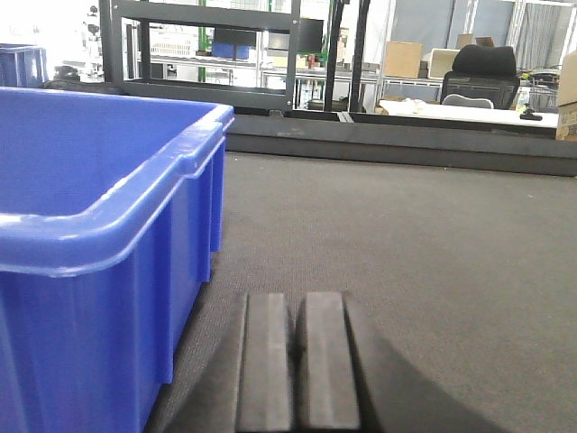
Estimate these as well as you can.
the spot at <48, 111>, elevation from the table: 15.5 cm
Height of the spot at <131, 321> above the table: 11.1 cm
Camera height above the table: 24.1 cm
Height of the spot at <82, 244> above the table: 17.0 cm
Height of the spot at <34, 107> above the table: 15.9 cm
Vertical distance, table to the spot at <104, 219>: 17.3 cm
